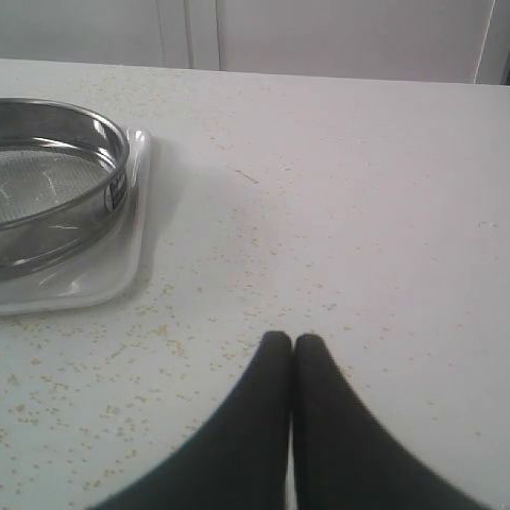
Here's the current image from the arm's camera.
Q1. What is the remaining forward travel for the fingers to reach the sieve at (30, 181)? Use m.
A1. Approx. 0.343 m.

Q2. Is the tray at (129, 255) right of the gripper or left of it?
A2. For the tray at (129, 255), it's left.

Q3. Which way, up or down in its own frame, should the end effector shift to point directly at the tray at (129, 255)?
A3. Move the gripper down.

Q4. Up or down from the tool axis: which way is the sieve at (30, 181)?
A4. You'd move down.

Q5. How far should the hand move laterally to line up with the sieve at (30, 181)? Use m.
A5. Close to 0.222 m to the left.

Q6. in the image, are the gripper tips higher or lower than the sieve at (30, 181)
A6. The gripper tips are lower in the image.

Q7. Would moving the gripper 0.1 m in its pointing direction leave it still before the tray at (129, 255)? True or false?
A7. True

